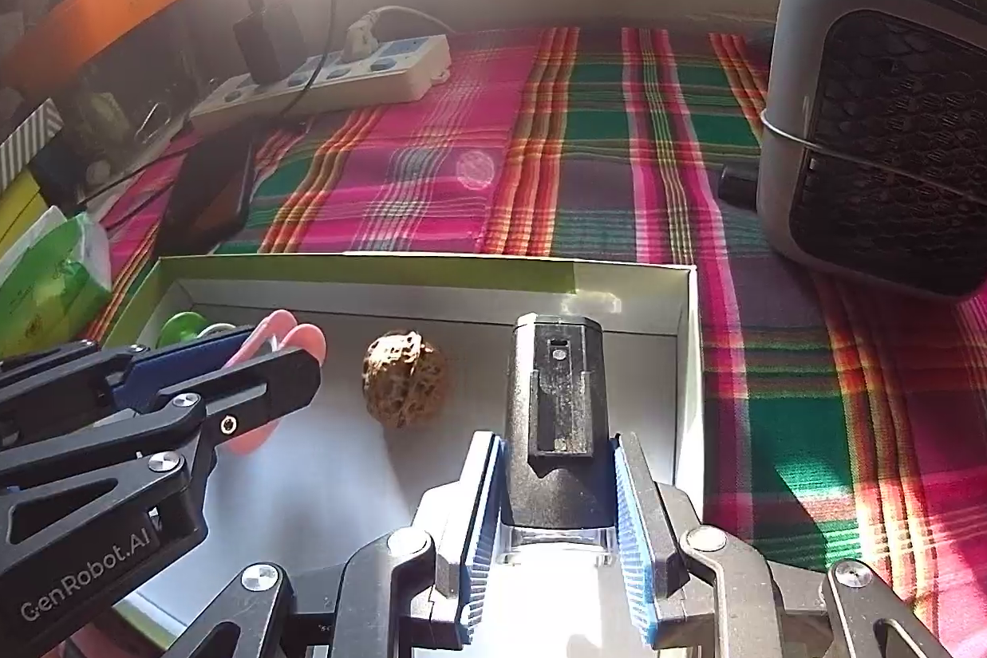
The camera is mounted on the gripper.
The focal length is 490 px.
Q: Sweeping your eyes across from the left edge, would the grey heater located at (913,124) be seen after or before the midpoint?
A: after
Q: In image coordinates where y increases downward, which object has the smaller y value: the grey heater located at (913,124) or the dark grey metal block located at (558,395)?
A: the grey heater
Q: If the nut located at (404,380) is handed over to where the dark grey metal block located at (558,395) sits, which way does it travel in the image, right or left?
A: right
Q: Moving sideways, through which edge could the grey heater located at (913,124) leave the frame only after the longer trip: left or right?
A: left
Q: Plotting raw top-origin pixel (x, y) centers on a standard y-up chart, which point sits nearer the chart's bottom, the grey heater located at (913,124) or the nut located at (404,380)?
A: the grey heater
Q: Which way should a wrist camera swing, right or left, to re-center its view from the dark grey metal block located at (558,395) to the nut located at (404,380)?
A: left
